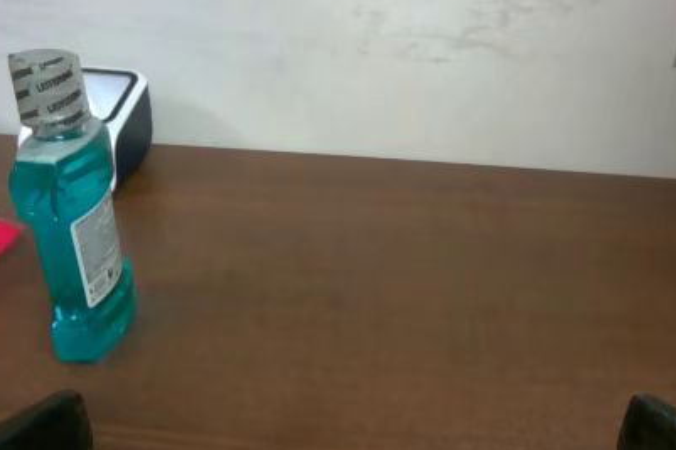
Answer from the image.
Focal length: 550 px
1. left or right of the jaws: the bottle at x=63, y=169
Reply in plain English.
It's left for the bottle at x=63, y=169.
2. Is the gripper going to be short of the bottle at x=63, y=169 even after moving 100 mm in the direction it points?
Yes.
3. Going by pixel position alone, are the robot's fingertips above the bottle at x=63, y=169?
No.
